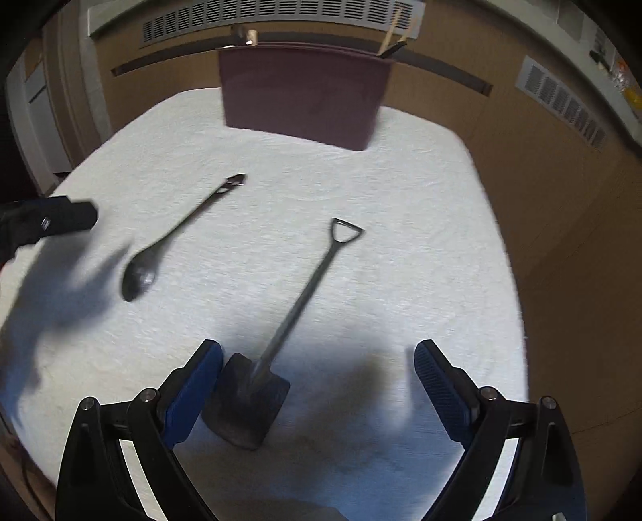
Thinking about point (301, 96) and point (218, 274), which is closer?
point (218, 274)

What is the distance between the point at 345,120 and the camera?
0.686ft

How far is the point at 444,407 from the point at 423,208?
0.538ft

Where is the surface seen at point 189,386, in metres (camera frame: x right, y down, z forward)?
(-0.048, 0.042, 0.075)

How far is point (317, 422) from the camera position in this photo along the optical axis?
0.10 metres

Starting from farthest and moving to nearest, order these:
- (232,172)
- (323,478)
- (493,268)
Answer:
(232,172) → (493,268) → (323,478)

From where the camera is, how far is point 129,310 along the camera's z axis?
11.6 centimetres

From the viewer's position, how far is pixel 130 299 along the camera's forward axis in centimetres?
11.9

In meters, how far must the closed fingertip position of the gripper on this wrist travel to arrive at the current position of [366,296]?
0.04

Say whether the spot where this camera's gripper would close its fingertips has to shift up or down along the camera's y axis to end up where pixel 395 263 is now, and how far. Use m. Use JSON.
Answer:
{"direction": "up", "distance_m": 0.042}

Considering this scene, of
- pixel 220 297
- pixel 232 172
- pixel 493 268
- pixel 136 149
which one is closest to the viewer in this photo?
pixel 220 297

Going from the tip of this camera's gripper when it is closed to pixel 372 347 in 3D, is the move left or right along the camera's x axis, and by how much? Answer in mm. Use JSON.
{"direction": "right", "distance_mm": 27}

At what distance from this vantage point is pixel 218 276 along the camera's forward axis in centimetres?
13.7

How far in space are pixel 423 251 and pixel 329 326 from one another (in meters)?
0.09

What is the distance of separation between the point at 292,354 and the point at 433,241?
0.429 ft

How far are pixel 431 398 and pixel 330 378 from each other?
0.05 metres

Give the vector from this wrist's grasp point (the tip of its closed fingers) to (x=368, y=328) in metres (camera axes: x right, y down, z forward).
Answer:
(0.025, -0.006, 0.001)

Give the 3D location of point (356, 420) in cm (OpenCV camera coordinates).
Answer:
(1.7, 7.1, 10.2)

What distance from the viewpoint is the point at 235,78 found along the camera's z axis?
192 millimetres

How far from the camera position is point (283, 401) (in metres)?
0.10

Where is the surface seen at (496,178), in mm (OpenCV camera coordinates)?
(374, -198, 398)

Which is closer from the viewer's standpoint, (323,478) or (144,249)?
(323,478)

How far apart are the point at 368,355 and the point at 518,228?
61.2cm

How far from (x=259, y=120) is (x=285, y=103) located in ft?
0.13

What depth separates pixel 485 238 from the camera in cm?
18.5

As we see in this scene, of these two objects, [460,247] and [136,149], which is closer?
[460,247]

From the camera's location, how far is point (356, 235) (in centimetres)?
16.6
